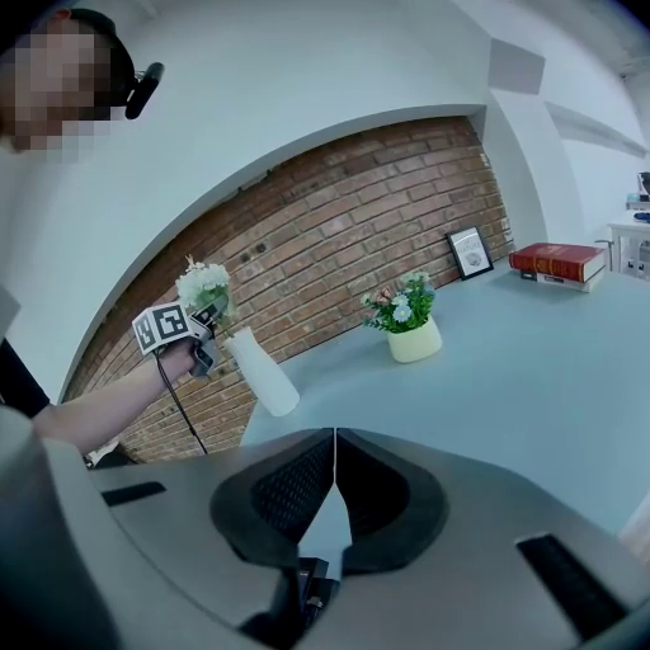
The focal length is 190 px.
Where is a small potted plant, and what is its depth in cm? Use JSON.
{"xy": [404, 316], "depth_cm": 36.4}
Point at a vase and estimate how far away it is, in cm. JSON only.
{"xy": [265, 377], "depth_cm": 46.1}
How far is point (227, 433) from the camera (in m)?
1.010
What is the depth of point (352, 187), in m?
0.608
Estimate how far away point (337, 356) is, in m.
0.651
